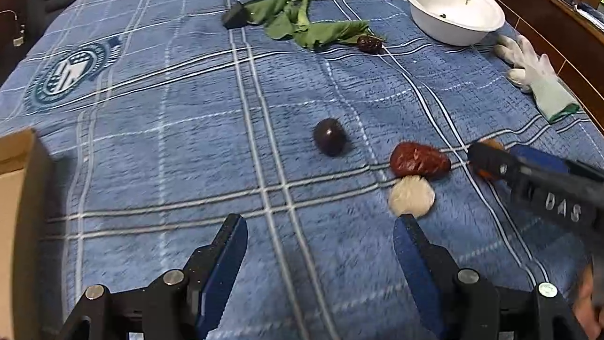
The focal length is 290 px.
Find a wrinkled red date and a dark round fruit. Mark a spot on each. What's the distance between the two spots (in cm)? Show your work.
Wrinkled red date: at (410, 158), depth ≈ 18.8 cm
Dark round fruit: at (328, 135), depth ≈ 20.1 cm
Offset in the image plane ≈ 5.7 cm
Depth offset = 20.1 - 18.8 = 1.3 cm
Distance = √(offset in the image plane² + depth offset²) = √(5.7² + 1.3²) = 5.8 cm
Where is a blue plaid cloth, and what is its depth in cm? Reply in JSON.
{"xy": [172, 122], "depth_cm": 21.4}
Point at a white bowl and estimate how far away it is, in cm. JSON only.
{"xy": [451, 10], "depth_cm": 37.5}
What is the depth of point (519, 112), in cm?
25.9
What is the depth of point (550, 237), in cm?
17.2
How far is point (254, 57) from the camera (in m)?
0.275
